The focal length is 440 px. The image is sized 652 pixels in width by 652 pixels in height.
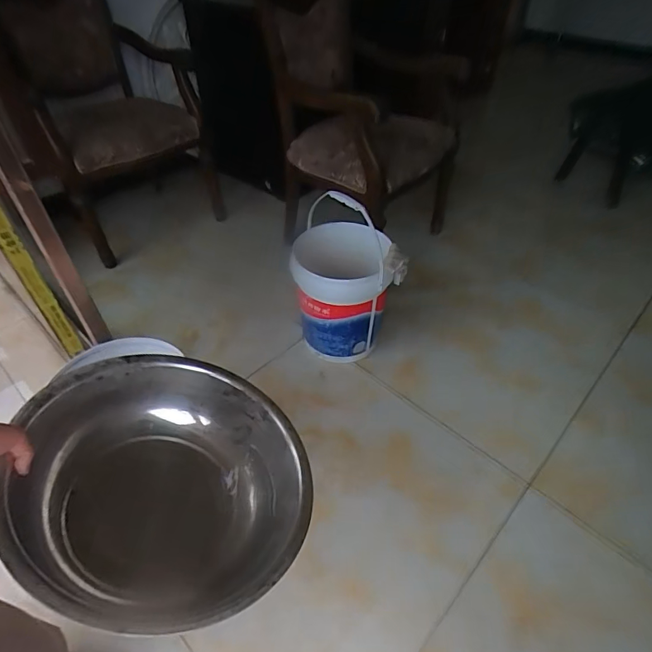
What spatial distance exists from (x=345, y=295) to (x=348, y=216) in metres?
0.26

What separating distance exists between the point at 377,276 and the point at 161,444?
2.368ft

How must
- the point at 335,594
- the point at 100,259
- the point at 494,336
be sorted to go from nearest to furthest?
the point at 335,594, the point at 494,336, the point at 100,259

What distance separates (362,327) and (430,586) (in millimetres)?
685

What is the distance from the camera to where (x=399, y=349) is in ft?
4.74

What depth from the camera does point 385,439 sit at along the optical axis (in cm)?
118.7

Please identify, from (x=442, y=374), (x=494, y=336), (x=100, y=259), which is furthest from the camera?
(x=100, y=259)

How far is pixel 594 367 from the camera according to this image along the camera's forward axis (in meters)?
1.37

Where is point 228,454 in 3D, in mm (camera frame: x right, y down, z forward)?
(-163, 213, 722)

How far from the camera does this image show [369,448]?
46.39 inches

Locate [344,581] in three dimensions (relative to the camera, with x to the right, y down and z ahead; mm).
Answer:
(40, 570, 969)

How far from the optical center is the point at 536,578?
0.96 m

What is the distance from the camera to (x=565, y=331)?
154.7cm

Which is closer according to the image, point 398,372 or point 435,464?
point 435,464

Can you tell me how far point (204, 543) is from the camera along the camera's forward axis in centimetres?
64.3

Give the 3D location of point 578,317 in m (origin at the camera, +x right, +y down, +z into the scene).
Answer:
(0.951, -0.031, 1.643)

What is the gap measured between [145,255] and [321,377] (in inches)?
37.71

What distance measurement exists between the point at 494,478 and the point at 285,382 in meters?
0.67

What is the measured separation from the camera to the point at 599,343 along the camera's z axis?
1468 millimetres

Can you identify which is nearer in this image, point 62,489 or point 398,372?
point 62,489

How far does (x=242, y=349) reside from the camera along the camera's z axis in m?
1.47

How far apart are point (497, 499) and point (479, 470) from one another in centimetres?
7.8
